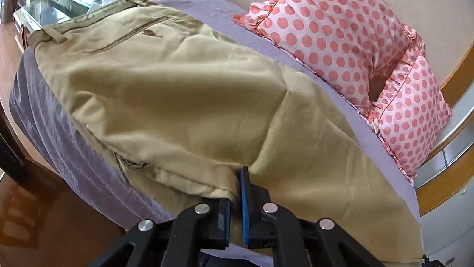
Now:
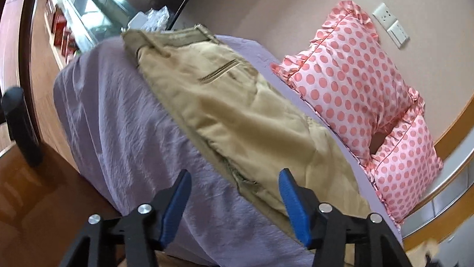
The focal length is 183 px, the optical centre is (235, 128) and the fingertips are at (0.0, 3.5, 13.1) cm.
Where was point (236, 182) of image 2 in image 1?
[122, 169]
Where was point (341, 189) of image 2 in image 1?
[334, 146]
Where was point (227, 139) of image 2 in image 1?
[100, 115]
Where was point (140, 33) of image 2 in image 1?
[41, 30]
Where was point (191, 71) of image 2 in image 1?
[87, 46]
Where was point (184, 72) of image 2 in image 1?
[75, 51]
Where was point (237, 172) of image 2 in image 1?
[120, 157]
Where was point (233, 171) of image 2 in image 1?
[118, 157]
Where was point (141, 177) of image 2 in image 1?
[79, 174]
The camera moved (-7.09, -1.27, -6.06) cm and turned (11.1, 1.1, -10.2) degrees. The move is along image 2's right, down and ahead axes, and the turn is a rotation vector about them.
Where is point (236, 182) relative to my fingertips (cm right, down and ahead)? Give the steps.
In image 1: (122, 169)
Lens distortion: too large to triangulate
Depth: about 14.2 cm
Right of the camera = (x - centre x) * depth / focal length = (236 - 235) * 14.2 / 183 = 0.1 cm
Down from the camera = (y - centre y) * depth / focal length = (182 - 128) * 14.2 / 183 = 4.2 cm
From the fingertips = (right, down, depth) - fingertips = (0.1, 4.2, 14.2) - (0.0, 3.5, 13.1) = (0.1, 0.7, 1.1) cm
Is that point where the fingertips would close? maybe
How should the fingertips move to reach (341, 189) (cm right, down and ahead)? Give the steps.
In image 1: (334, 146)
Lens distortion: too large to triangulate
Depth: about 28.3 cm
Right of the camera: about 19.5 cm
Down from the camera: about 11.1 cm
From the fingertips = (right, down, depth) - fingertips = (19.5, 11.1, 28.3) - (0.0, 3.5, 13.1) = (19.5, 7.6, 15.2) cm
Is that point where the fingertips would close? no
